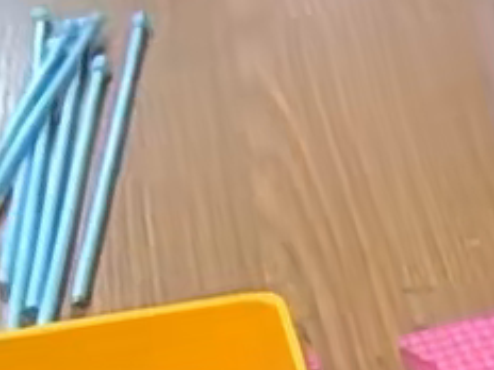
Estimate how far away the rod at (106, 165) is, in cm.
42.8
